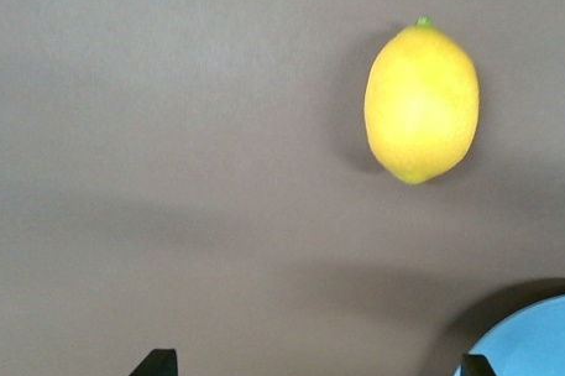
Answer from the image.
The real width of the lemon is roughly 7.2 centimetres.
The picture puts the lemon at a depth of 24.4 centimetres.
